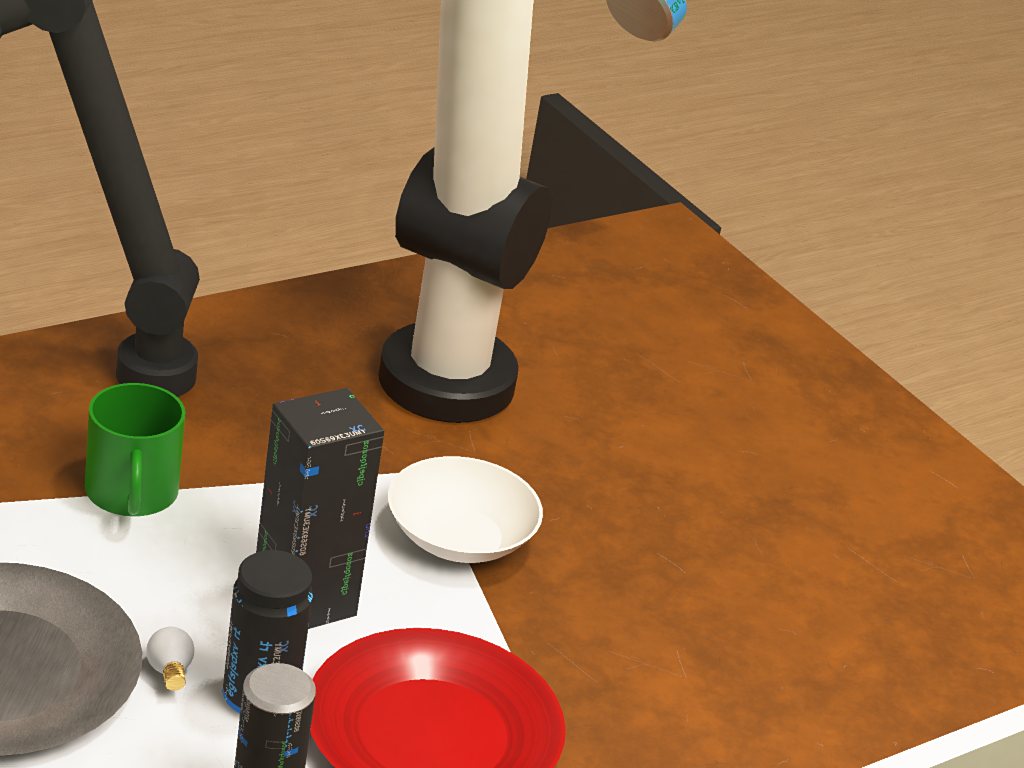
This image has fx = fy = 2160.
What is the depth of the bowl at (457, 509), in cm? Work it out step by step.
Actual size ≈ 13.9 cm
Edges: (389, 505), (542, 514)
Size in pixels = √((542 - 389)² + (514 - 505)²) = 153 px
Distance = focal length · actual size / size in pixels = 2160 · 13.9 / 153 = 196.2 cm
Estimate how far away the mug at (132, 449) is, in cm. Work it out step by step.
Actual size ≈ 8.2 cm
Edges: (87, 447), (181, 452)
Size in pixels = √((181 - 87)² + (452 - 447)²) = 94 px
Distance = focal length · actual size / size in pixels = 2160 · 8.2 / 94 = 188.4 cm
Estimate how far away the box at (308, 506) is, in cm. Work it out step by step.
Actual size ≈ 9.2 cm
Edges: (262, 501), (371, 513)
Size in pixels = √((371 - 262)² + (513 - 501)²) = 110 px
Distance = focal length · actual size / size in pixels = 2160 · 9.2 / 110 = 180.7 cm
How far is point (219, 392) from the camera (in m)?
2.104
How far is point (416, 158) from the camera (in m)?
3.926
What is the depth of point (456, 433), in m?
2.109
